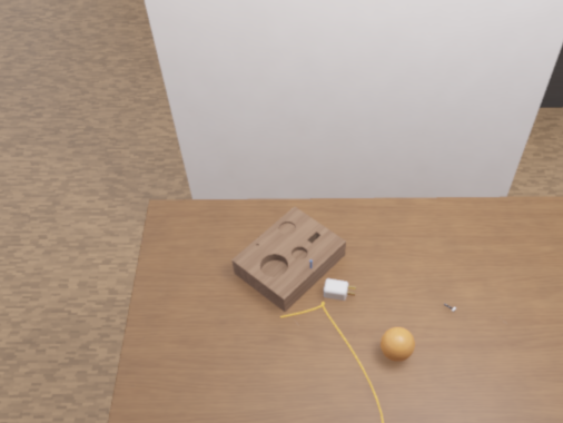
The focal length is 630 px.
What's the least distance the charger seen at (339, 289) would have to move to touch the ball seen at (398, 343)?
roughly 9.7 centimeters
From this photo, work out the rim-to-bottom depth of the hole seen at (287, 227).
roughly 0.5 centimeters
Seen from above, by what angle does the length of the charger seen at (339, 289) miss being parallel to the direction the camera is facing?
roughly 74 degrees
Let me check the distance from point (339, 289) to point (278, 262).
roughly 12.7 centimeters
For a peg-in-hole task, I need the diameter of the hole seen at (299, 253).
roughly 3.0 centimeters
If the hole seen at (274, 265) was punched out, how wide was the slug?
roughly 5.0 centimeters
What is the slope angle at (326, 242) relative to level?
roughly 0 degrees
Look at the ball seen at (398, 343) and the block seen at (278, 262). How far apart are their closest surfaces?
roughly 16.7 centimeters
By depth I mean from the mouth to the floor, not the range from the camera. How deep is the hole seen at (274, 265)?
roughly 2.0 centimeters
